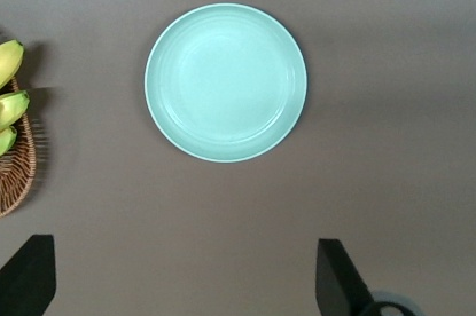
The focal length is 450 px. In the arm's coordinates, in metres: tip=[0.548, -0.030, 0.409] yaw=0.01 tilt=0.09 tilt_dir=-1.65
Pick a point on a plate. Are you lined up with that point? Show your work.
Plate: pixel (225, 83)
Where the gripper would land: (209, 88)
Error right in the image ≈ 0.021 m
Error up in the image ≈ 0.007 m
Image right, in the arm's axes = (cos(yaw), sin(yaw)) = (cos(0.01), sin(0.01)) = (1.000, 0.010)
Image up, in the arm's axes = (-sin(yaw), cos(yaw)) = (-0.010, 1.000)
Move = error right × image right + error up × image up = 0.021 × (1.000, 0.010) + 0.007 × (-0.010, 1.000) = (0.021, 0.007) m
New position = tip + move = (0.548, -0.030) + (0.021, 0.007) = (0.569, -0.023) m
Distance to move = √(0.021² + 0.007²) = 0.022 m
Lined up (within 0.02 m)? 0.022 ≥ 0.02, so no
